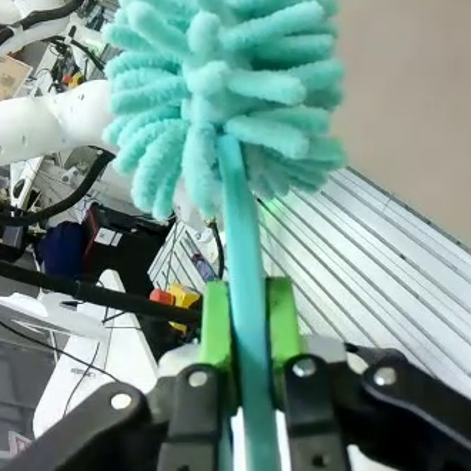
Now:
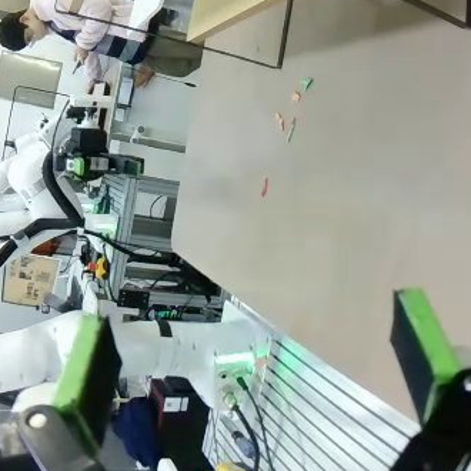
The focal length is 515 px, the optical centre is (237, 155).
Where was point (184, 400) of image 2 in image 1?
[118, 235]
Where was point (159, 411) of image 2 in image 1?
[89, 240]
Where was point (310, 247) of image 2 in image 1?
[370, 66]
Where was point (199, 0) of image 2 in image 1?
out of view
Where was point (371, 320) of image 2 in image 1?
[427, 136]
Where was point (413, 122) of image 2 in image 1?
out of view
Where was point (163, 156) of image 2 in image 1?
out of view
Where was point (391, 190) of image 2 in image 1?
out of view
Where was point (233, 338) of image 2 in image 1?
hidden
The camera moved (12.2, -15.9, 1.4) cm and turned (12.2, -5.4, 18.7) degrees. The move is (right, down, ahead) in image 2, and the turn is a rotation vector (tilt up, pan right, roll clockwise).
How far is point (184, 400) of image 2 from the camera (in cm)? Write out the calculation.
In image 1: (118, 235)
Lens distortion: too large to triangulate
Depth by eye: about 217.4 cm
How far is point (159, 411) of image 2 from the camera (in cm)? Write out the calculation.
In image 1: (89, 240)
Lens distortion: too large to triangulate
Depth by eye: about 215.2 cm
